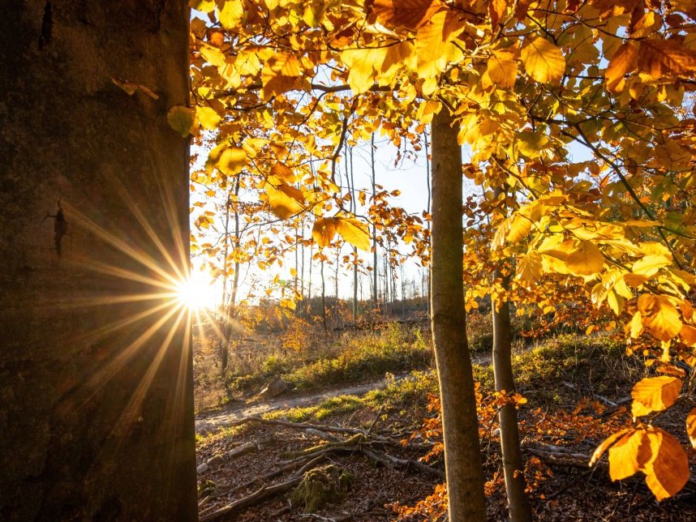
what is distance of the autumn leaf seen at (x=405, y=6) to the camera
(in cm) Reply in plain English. The camera's distance to the autumn leaf seen at (x=405, y=6) comes out to 49.1 centimetres.
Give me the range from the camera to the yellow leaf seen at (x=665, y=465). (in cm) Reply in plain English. In camera coordinates, the yellow leaf seen at (x=665, y=465) has a depth of 51.8 centimetres.
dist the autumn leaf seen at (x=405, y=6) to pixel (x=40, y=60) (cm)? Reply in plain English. The direct distance between the autumn leaf seen at (x=405, y=6) and pixel (x=40, y=60) works out to 37.1 centimetres.
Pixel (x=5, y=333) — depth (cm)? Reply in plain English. From the lens, pixel (x=5, y=333) is about 46.3 centimetres away.
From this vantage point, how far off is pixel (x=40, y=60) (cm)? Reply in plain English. Pixel (x=40, y=60) has a depth from the camera of 49.1 centimetres.
